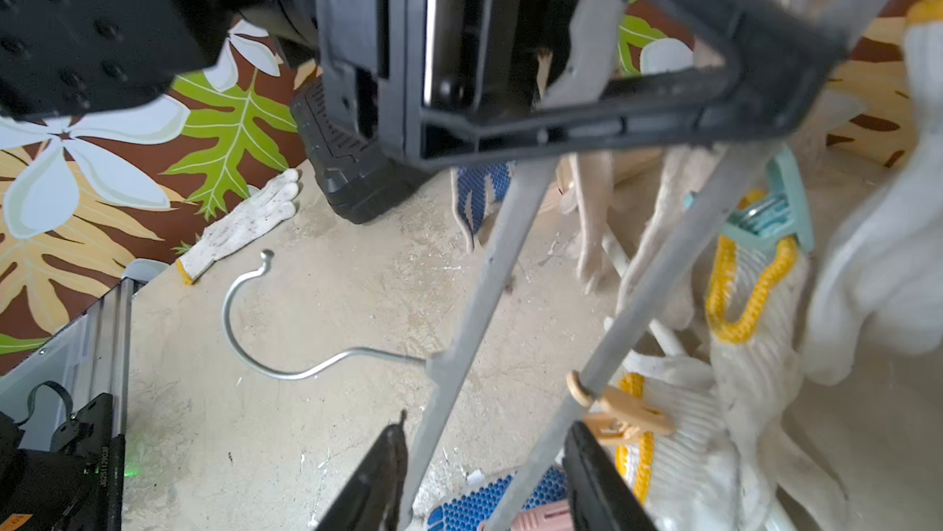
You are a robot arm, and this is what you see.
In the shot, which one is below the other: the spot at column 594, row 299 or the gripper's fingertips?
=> the gripper's fingertips
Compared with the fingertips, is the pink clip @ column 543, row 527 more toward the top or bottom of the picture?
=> bottom
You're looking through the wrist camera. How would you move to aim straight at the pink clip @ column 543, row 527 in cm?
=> 3.8cm right / 16.9cm down
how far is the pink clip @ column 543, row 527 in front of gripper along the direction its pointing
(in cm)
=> about 6.7cm
